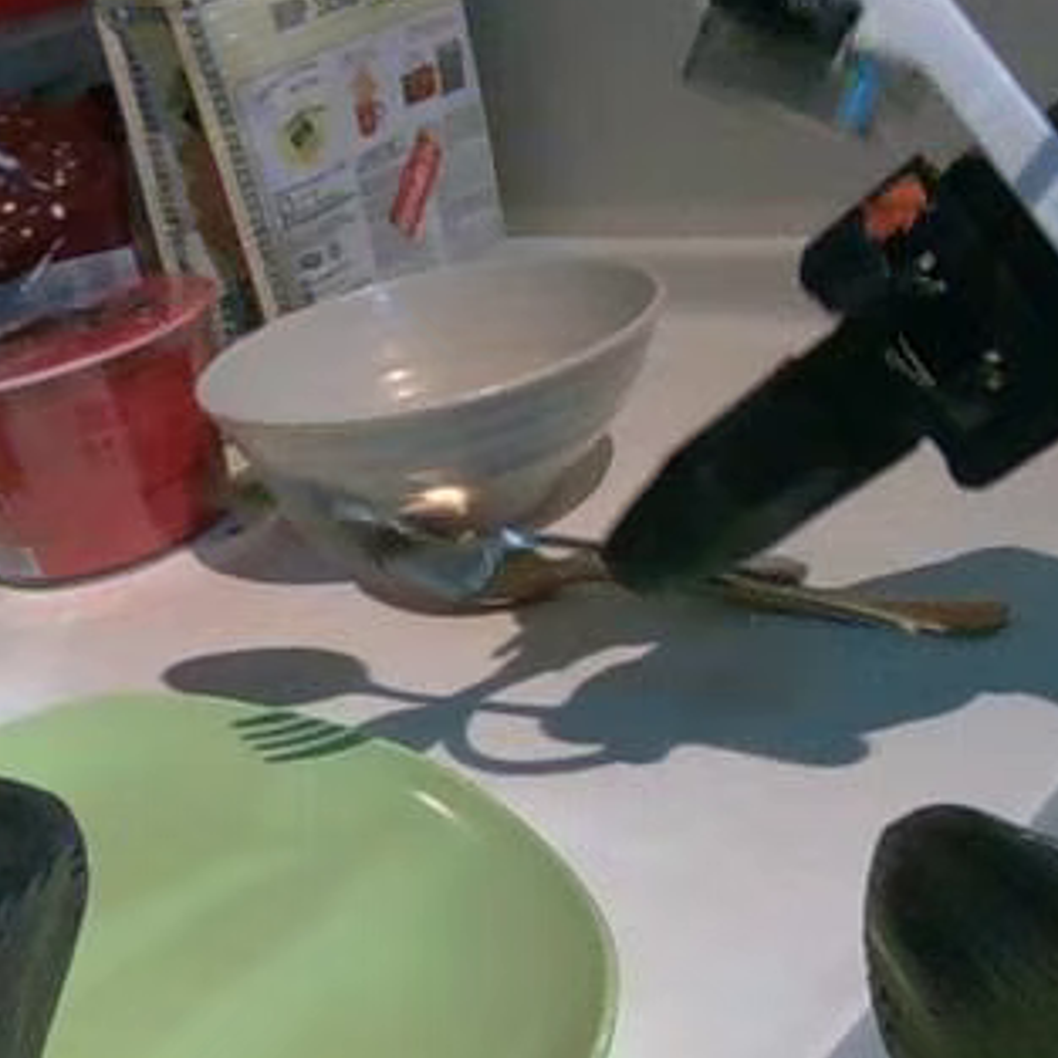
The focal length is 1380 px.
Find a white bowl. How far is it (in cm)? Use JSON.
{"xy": [522, 400], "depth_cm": 39.7}
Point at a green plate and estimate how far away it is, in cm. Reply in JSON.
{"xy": [326, 1049], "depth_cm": 27.4}
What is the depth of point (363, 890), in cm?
30.8
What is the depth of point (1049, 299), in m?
0.239
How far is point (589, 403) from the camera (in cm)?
41.8
